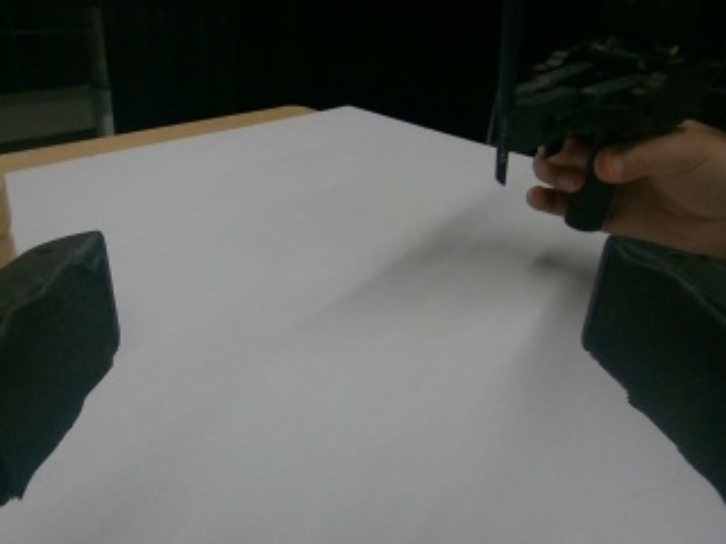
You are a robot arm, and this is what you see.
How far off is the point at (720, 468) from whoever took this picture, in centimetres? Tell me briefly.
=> The point at (720, 468) is at a depth of 7.0 centimetres.
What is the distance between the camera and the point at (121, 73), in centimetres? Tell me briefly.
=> The range from the camera to the point at (121, 73) is 207.4 centimetres.
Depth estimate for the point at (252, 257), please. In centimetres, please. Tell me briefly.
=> Measured from the camera, the point at (252, 257) is 31.7 centimetres away.
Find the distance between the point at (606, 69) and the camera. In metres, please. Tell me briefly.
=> The point at (606, 69) lies at roughly 0.283 metres from the camera.
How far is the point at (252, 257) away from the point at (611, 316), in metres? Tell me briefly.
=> The point at (611, 316) lies at a distance from the point at (252, 257) of about 0.257 metres.
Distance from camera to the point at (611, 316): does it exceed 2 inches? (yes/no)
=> Yes
